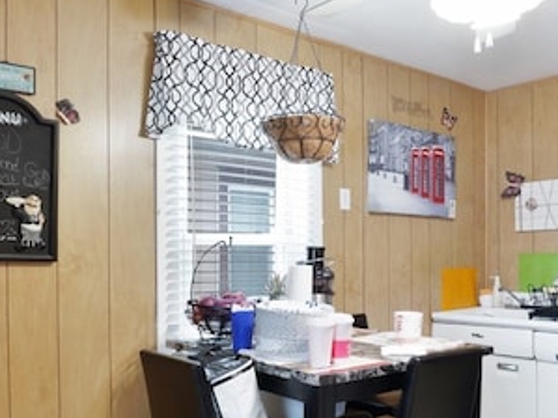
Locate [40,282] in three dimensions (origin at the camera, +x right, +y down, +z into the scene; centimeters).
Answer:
(-88, 28, 227)

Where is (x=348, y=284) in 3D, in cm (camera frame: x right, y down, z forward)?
(37, 40, 317)

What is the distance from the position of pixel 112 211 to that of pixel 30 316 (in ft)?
1.66

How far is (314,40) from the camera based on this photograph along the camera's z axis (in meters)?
3.14

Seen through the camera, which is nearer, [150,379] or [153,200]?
[150,379]

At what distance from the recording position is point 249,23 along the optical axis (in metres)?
2.90

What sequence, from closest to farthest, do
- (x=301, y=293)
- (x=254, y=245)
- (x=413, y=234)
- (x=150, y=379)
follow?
1. (x=150, y=379)
2. (x=301, y=293)
3. (x=254, y=245)
4. (x=413, y=234)

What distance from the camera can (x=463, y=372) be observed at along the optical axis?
1970 mm

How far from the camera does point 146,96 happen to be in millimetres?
2568

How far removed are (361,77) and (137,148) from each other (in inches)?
54.4

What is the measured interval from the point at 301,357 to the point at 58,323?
38.5 inches

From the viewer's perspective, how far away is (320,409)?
170 cm

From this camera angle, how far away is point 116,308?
7.98 feet

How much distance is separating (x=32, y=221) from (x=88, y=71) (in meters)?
0.62

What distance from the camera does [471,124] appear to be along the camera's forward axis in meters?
3.98

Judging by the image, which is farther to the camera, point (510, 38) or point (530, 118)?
point (530, 118)

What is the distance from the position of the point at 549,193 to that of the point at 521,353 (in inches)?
44.0

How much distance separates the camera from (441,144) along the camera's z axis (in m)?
3.73

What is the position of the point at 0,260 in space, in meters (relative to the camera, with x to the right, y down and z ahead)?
(-0.99, 0.19, 2.18)

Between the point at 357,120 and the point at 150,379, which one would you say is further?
the point at 357,120

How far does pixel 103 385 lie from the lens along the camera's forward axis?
7.78ft

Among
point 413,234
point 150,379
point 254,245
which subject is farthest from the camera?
point 413,234

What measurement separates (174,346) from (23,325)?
1.86ft
